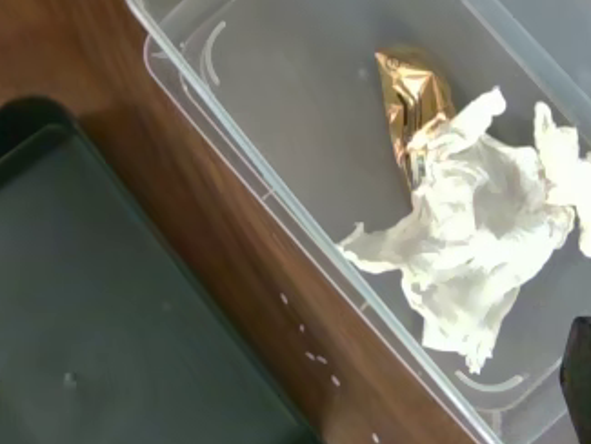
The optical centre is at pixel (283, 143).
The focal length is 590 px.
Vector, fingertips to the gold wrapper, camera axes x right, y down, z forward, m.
(0.076, -0.065, 0.238)
